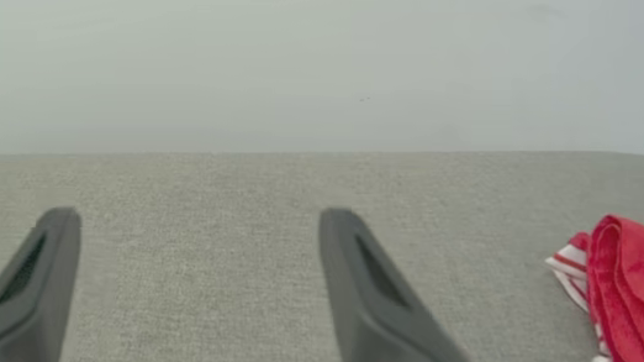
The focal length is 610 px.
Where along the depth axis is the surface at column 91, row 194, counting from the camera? 43.5 centimeters
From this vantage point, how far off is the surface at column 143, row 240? 38.4 centimeters
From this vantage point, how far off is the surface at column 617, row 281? 32.8 centimeters
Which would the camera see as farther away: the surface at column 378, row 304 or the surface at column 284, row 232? The surface at column 284, row 232
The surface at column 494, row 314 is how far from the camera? 34.7 centimeters
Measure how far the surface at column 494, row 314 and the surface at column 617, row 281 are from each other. 6.0 centimeters
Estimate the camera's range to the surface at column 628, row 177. 50.7 centimeters
